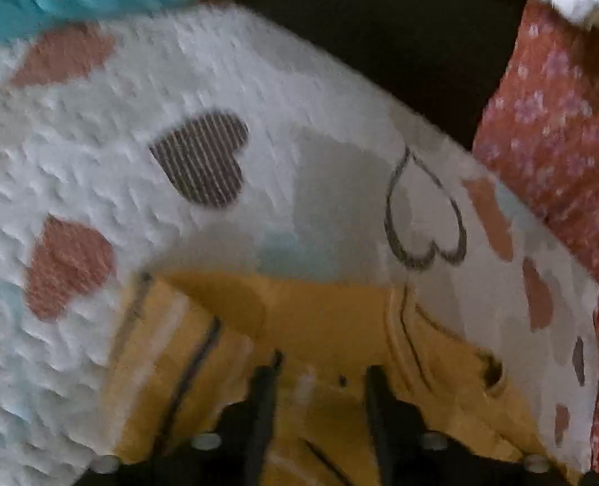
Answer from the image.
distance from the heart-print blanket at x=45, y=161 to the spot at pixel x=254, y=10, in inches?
10.5 inches
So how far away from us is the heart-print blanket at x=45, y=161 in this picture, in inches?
6.9 inches
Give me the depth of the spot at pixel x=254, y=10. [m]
0.315 meters
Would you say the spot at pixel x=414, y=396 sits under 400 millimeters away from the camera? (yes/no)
yes
